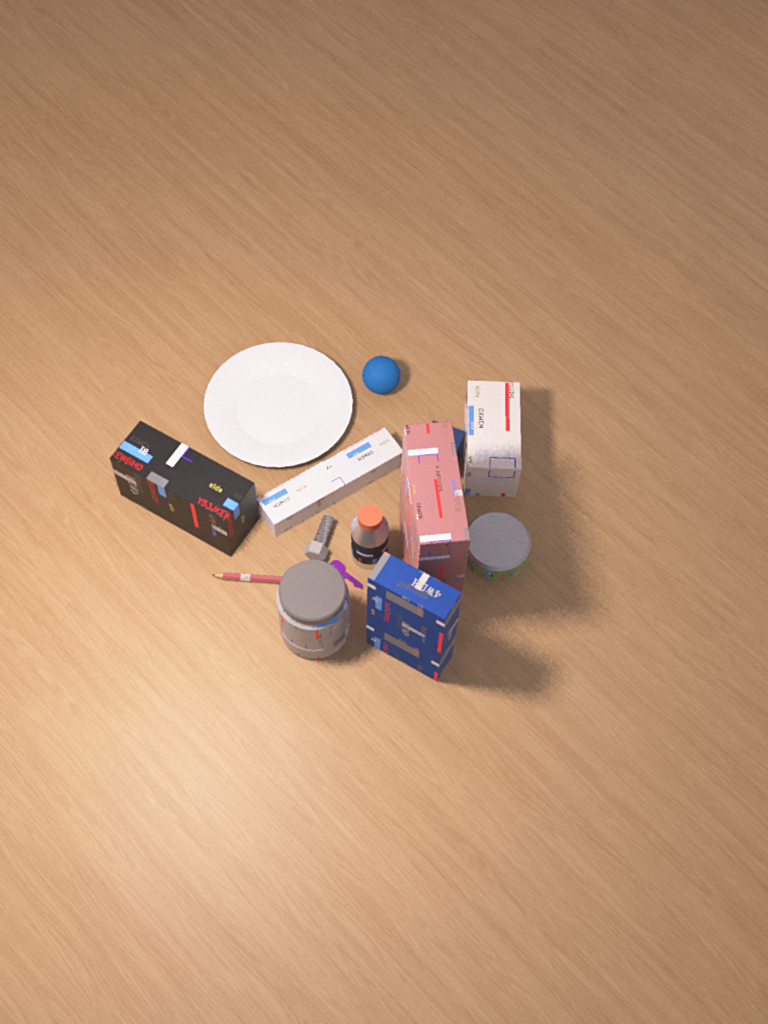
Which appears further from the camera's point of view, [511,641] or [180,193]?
[180,193]

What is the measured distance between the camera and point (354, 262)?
1958mm

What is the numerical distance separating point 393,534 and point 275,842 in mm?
419

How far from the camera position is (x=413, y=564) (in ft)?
5.26

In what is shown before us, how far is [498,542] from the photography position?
170.6cm

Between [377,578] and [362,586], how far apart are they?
0.20m

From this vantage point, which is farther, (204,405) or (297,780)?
(204,405)

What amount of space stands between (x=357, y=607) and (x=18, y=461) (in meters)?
0.49

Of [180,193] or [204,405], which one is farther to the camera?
[180,193]

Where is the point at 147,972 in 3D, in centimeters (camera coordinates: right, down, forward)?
(-25.7, 50.0, 148.6)

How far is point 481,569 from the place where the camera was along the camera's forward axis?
5.573 feet

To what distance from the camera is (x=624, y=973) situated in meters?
1.49

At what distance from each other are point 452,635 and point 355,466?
28.3 centimetres

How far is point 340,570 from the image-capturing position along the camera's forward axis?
1.72 metres

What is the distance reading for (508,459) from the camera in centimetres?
172.1

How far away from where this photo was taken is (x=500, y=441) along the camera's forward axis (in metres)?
1.73

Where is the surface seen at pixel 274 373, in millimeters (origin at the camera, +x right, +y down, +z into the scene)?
(-149, -188, 1858)
